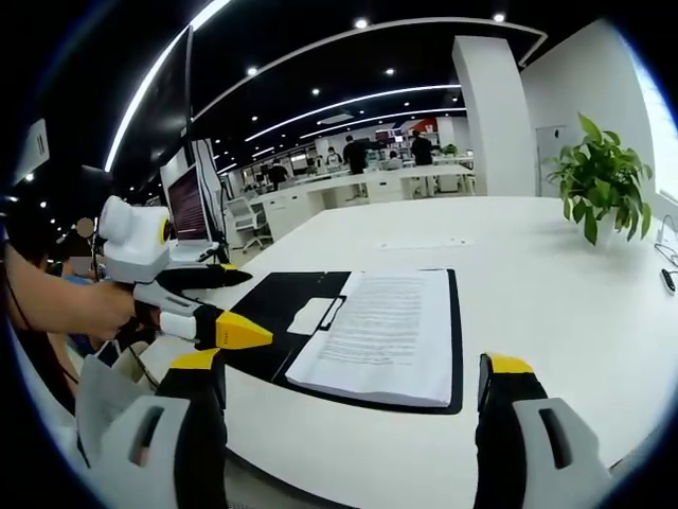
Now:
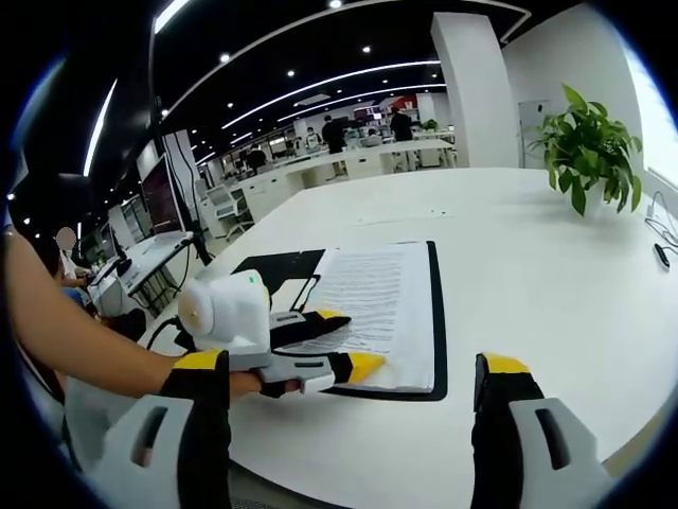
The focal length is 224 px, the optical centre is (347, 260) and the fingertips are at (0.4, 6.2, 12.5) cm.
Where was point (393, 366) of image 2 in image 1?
[413, 381]
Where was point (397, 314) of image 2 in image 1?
[419, 334]
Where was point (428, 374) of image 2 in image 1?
[445, 390]
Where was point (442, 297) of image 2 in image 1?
[460, 321]
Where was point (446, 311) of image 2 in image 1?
[463, 333]
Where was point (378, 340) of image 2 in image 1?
[401, 357]
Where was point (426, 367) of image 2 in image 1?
[444, 384]
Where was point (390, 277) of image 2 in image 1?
[412, 300]
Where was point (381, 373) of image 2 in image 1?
[402, 388]
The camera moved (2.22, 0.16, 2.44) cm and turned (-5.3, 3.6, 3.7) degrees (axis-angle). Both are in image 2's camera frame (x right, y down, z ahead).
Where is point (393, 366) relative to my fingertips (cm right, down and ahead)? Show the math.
Match in image 1: (413, 381)
Lens distortion: too large to triangulate
Estimated depth: about 21.7 cm
Right of the camera: about 4.9 cm
Down from the camera: about 11.4 cm
From the fingertips = (right, down, depth) - fingertips = (4.9, 11.4, 21.7) - (0.4, 6.2, 12.5) = (4.5, 5.2, 9.2) cm
If I closed now, would that point be between the fingertips? no
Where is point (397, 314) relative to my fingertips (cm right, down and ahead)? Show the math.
Match in image 1: (419, 334)
Lens distortion: small
With the camera's turn undone = (419, 334) rotated by (5.3, -3.6, -3.7) degrees = (406, 306)
Shift in x = 406 - 397 = 9 px, too small to triangulate
Estimated depth: about 28.1 cm
Right of the camera: about 6.5 cm
Down from the camera: about 7.1 cm
From the fingertips = (right, down, depth) - fingertips = (6.5, 7.1, 28.1) - (0.4, 6.2, 12.5) = (6.1, 0.9, 15.6) cm
If I closed now, would that point be between the fingertips? no
